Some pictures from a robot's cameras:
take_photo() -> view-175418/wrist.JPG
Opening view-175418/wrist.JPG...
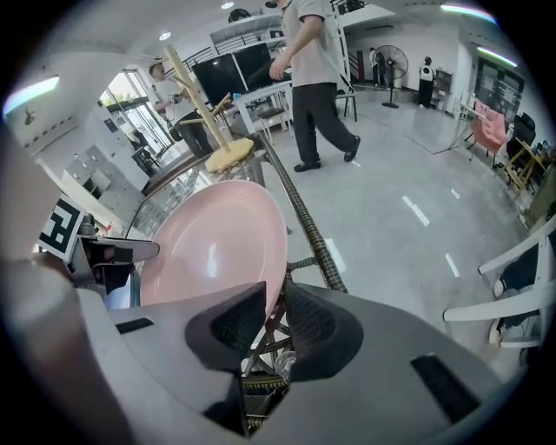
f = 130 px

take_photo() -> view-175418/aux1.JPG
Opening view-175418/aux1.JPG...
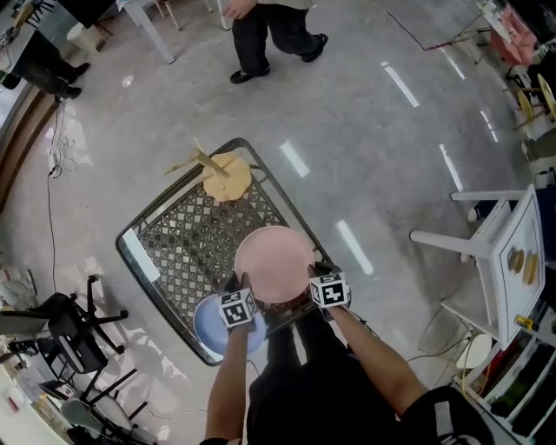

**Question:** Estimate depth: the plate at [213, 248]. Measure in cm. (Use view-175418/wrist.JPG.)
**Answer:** About 15.4cm.

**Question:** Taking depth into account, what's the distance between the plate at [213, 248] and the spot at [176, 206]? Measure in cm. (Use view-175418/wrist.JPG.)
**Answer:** About 27.2cm.

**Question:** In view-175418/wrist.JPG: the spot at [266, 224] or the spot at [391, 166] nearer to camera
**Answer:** The spot at [266, 224].

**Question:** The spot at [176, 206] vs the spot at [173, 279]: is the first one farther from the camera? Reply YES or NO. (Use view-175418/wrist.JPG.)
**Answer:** YES.

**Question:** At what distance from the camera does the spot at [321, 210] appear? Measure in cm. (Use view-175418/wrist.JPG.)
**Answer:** About 95.5cm.

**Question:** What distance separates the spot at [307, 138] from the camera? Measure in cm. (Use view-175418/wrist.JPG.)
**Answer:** About 102.0cm.

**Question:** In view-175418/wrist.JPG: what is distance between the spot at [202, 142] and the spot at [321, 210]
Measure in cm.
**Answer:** About 211.6cm.

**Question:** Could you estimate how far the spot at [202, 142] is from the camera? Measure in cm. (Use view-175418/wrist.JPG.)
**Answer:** About 177.0cm.

